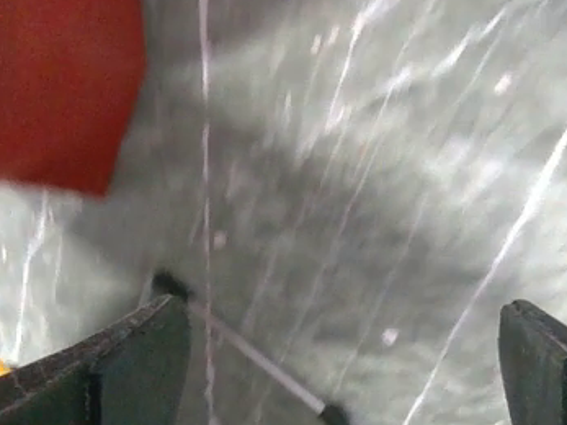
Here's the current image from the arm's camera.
Estimate how far from the lens the spot at pixel 247,280 is. Give it in cm. Number only.
Answer: 35.9
Determine the additional camera distance of the spot at pixel 262,358 over the spot at pixel 116,345. Give it in cm. Number only.
Answer: 24.6
Between the spot at pixel 51,126 and the spot at pixel 247,280, how far is it, in cm? Number only.
Answer: 12.4
Which one's nearer, the spot at pixel 283,393 or the spot at pixel 476,211?
Answer: spot at pixel 476,211
How far off is the spot at pixel 51,126 from whoever took this picture, in cm? Number only.
Answer: 32.1
I need to know: is the spot at pixel 440,71 over 20 cm from the camera?
Answer: Yes.
how far between the spot at pixel 283,393 and the spot at pixel 440,71
Give it in cm. Number only.
Answer: 19.5
